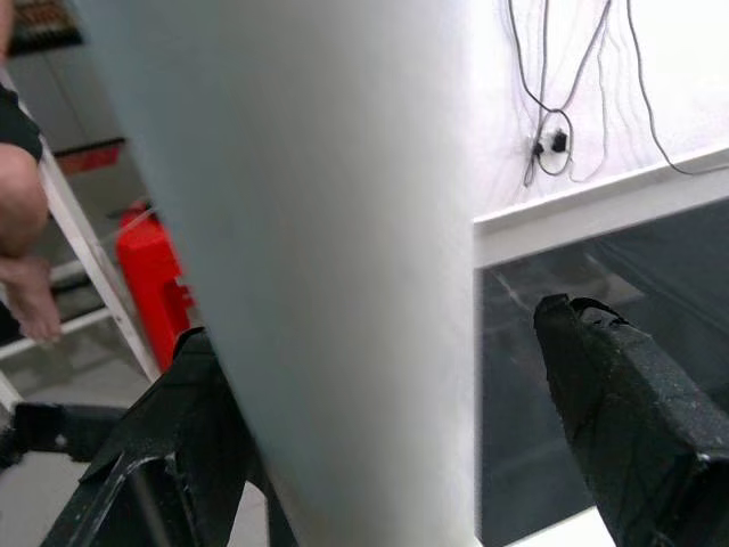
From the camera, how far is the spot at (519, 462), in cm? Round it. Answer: Depth: 22 cm.
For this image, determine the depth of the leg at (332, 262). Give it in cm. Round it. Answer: Around 6 cm.
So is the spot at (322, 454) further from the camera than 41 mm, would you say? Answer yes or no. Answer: yes
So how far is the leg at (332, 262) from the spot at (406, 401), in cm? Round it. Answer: ~2 cm
